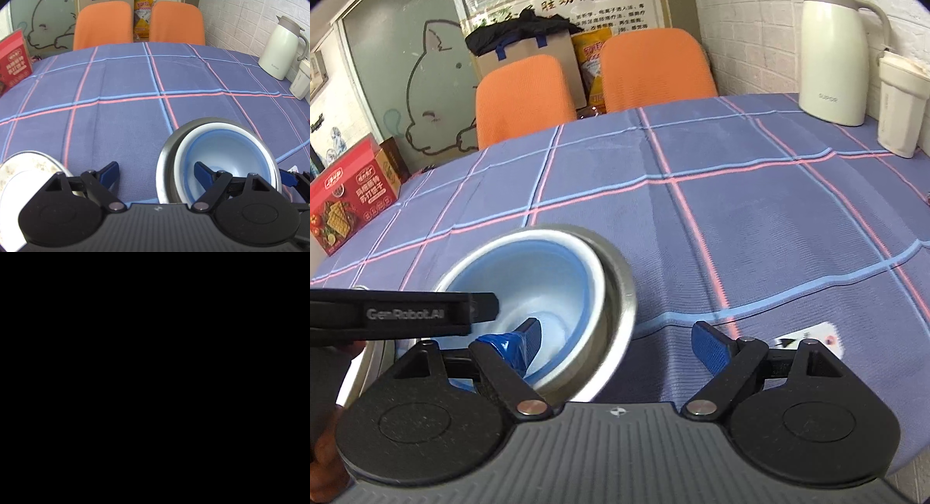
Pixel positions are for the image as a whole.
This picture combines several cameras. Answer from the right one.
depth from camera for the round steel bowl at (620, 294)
That's 13.9 cm.
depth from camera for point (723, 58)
That's 91.6 cm.
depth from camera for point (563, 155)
That's 38.6 cm.
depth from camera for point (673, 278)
That's 19.3 cm.
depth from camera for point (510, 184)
That's 35.7 cm.
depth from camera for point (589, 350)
That's 11.9 cm.
